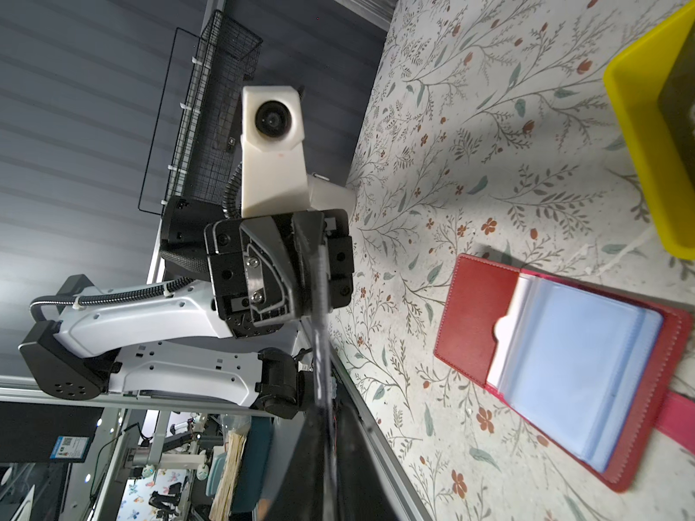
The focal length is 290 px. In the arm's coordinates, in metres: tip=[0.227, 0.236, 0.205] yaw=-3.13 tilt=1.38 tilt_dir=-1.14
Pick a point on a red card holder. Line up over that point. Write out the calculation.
Red card holder: at (560, 361)
Spot straight below the gripper: (657, 456)
Gap right in the picture ~ -0.021 m
Gap up in the picture ~ 0.053 m
Picture right, in the arm's axes = (cos(yaw), sin(yaw)) = (cos(-3.13), sin(-3.13)) = (-1.000, -0.012)
Picture up, in the arm's axes = (-sin(yaw), cos(yaw)) = (0.012, -1.000)
Move = gap right * picture right + gap up * picture up = -0.021 * (-1.000, -0.012) + 0.053 * (0.012, -1.000) = (0.022, -0.053) m
Goal = tip + move = (0.227, 0.236) + (0.022, -0.053) = (0.249, 0.183) m
Distance to move = sqrt(0.022**2 + (-0.053)**2) = 0.057 m
Lined up before moving (within 0.02 m)? 0.057 >= 0.02, so no
